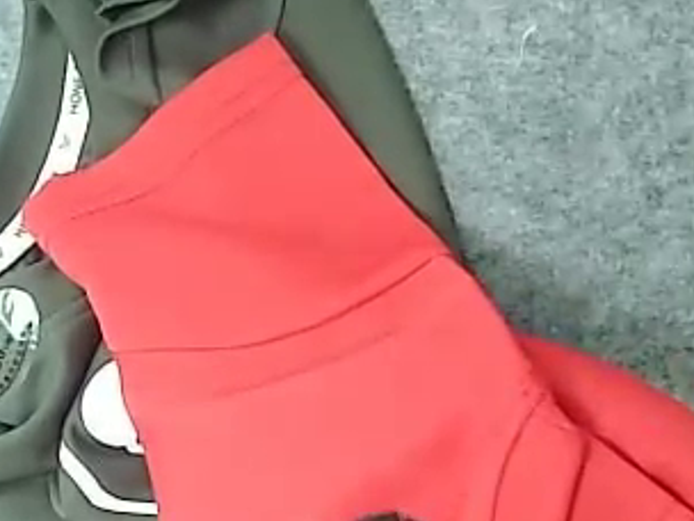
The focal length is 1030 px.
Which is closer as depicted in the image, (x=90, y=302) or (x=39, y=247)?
(x=90, y=302)

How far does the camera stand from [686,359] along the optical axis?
0.938ft

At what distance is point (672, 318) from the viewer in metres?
0.29

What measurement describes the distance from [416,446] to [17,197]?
165mm

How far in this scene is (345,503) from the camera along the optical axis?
0.25 metres

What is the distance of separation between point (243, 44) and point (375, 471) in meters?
0.15

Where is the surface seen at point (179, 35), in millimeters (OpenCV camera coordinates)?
(-50, -68, 332)

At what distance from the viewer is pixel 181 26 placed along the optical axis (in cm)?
33.2

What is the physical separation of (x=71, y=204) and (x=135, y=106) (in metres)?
0.04

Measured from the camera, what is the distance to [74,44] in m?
0.34

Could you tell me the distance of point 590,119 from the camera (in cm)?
30.8

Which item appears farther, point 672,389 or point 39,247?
point 39,247

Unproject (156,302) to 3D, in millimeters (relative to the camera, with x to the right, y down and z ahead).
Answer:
(-53, 12, 297)

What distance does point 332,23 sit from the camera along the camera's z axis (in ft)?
1.08

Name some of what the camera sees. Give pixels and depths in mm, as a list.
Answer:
- red shirt [309,343]: 275 mm

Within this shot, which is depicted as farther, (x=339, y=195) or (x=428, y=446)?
(x=339, y=195)

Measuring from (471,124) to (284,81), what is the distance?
5.7 centimetres

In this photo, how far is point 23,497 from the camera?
307 millimetres
